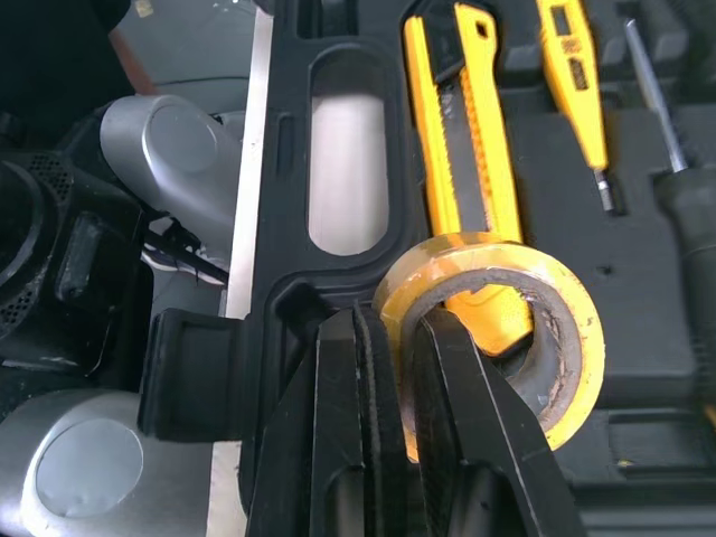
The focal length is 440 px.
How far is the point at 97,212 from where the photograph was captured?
28.0 cm

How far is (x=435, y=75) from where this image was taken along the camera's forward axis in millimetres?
162

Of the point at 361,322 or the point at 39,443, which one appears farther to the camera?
the point at 39,443

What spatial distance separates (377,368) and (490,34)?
5.97 inches

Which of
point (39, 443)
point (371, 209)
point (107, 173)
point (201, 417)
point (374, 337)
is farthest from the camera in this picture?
point (107, 173)

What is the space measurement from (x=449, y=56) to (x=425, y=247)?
108 millimetres

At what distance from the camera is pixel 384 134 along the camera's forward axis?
16.9 centimetres

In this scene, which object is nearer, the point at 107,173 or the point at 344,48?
the point at 344,48

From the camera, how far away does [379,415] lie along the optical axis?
62mm

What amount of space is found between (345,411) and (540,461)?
1.07 inches

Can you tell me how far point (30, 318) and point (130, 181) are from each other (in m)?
0.13

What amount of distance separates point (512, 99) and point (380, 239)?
8.0cm

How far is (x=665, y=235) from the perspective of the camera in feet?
0.43

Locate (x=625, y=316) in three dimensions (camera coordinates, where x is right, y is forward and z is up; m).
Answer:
(0.077, 0.124, -0.014)

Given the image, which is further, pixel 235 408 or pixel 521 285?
pixel 235 408

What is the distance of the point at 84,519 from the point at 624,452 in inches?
10.00

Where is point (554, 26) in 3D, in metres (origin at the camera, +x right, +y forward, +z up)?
(0.074, 0.163, 0.091)

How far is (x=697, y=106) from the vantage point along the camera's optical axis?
0.480 feet

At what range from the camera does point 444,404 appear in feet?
0.21

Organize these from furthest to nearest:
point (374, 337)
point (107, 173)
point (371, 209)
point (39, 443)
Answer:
1. point (107, 173)
2. point (39, 443)
3. point (371, 209)
4. point (374, 337)

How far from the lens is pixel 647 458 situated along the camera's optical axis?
0.379 ft

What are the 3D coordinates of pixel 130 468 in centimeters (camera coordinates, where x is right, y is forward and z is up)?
(-12.8, 24.5, -11.2)

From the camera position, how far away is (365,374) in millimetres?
69
